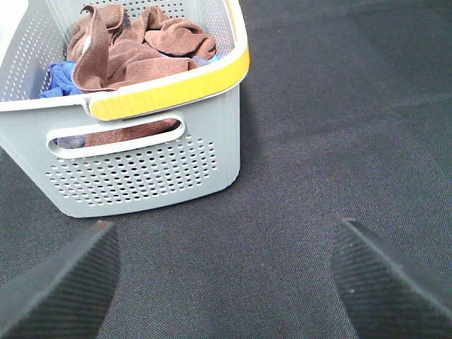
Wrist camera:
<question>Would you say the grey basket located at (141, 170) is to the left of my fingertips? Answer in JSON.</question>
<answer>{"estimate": true}</answer>
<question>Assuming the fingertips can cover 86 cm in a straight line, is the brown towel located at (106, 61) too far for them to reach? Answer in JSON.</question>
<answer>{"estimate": false}</answer>
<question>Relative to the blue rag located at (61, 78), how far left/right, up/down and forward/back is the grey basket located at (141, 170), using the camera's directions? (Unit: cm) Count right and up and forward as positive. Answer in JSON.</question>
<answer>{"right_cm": 13.8, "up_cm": -12.2, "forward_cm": -12.0}</answer>
